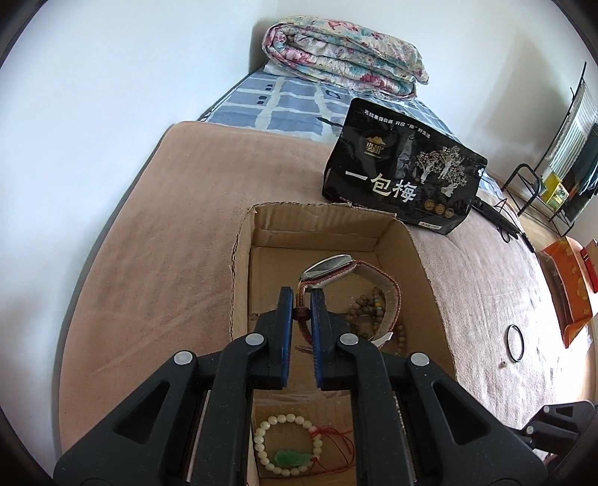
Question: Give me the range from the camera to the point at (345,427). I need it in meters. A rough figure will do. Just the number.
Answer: 0.15

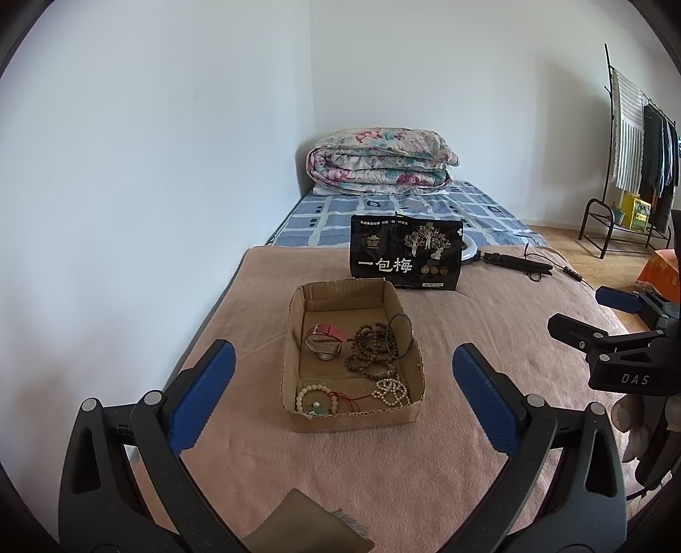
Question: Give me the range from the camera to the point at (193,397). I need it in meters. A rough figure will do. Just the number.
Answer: 0.07

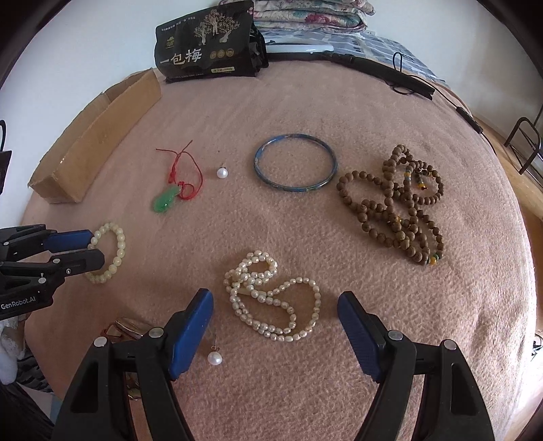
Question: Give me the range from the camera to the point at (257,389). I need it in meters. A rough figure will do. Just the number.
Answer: 0.10

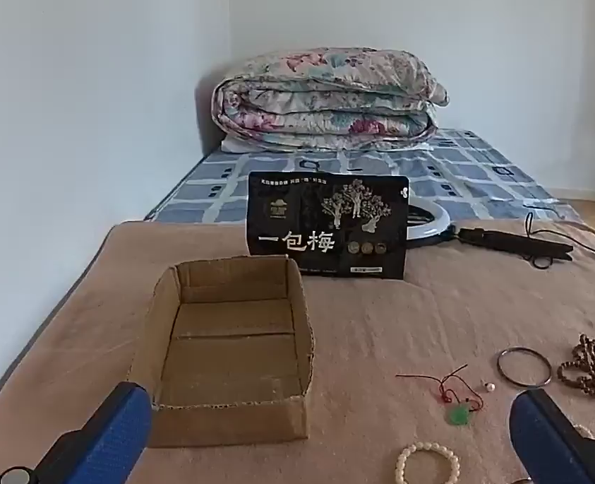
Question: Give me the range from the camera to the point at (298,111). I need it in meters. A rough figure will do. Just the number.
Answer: 1.33

